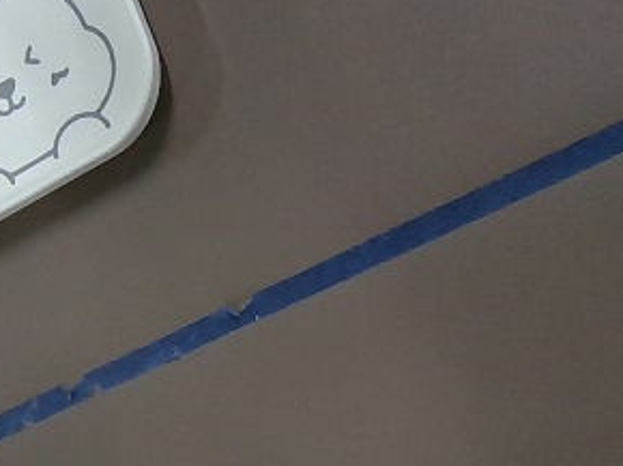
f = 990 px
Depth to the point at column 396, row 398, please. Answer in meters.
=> 0.348m.
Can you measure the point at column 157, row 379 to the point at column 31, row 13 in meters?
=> 0.159m.
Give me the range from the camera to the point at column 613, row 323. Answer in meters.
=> 0.321m.
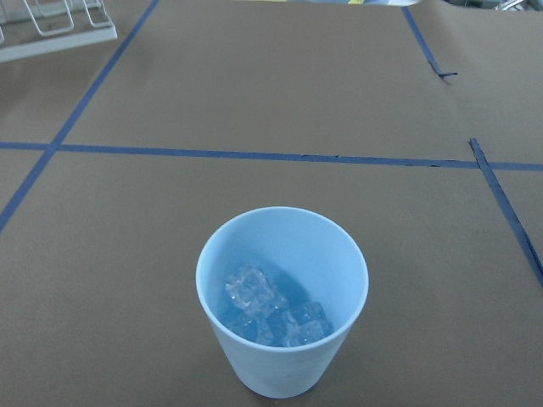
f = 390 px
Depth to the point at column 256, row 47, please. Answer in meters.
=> 0.528m.
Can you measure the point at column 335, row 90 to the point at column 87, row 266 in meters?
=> 0.320m.
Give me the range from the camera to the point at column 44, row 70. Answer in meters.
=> 0.477m.
